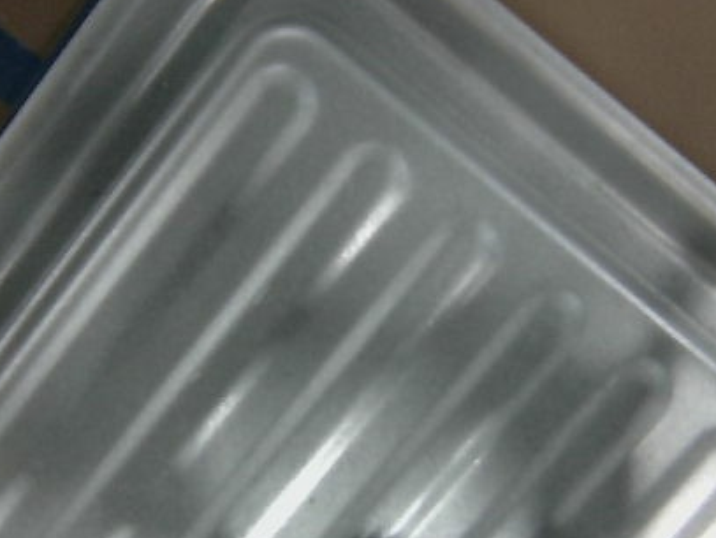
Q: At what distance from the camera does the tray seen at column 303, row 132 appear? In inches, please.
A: 5.5 in
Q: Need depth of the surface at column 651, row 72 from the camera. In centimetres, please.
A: 14.0 cm
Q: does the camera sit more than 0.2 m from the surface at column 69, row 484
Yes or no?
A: no
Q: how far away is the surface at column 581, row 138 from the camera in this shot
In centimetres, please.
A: 13.7 cm
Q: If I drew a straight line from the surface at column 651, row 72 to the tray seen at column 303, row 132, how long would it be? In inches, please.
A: 2.3 in
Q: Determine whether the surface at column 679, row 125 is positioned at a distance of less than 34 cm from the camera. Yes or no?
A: yes
